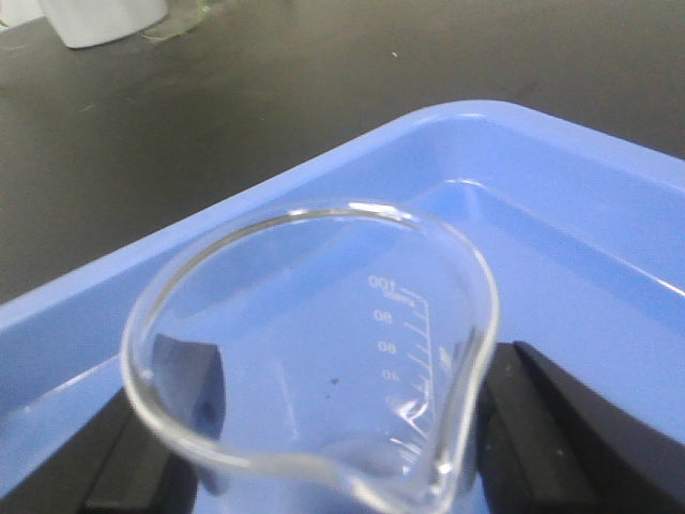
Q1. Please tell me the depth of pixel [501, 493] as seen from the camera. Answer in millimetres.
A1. approx. 80 mm

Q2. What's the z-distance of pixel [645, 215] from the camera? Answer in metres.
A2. approx. 0.173 m

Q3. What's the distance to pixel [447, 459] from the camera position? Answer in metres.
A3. approx. 0.094 m

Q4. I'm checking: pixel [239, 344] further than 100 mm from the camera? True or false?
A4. true

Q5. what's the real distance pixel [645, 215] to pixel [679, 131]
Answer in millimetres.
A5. approx. 119 mm

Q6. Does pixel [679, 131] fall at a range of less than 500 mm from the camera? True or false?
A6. true

